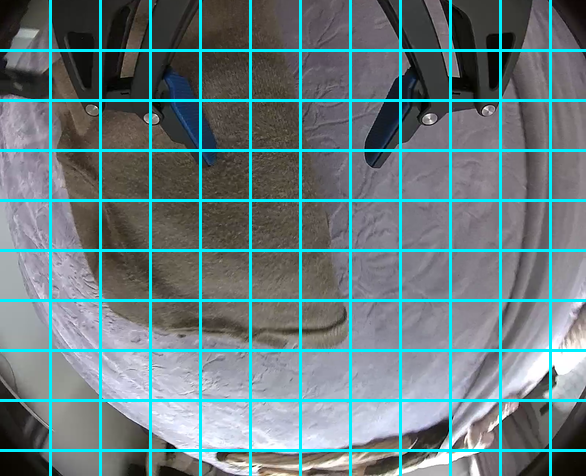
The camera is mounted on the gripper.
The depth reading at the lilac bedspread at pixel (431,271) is 5.8 inches.
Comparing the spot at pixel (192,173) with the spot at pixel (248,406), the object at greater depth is the spot at pixel (248,406).
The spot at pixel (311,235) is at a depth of 4.7 inches.
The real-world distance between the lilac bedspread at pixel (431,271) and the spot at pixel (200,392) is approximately 11.2 inches.
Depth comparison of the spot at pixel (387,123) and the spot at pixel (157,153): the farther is the spot at pixel (157,153).
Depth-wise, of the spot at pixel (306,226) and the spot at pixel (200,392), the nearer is the spot at pixel (306,226).
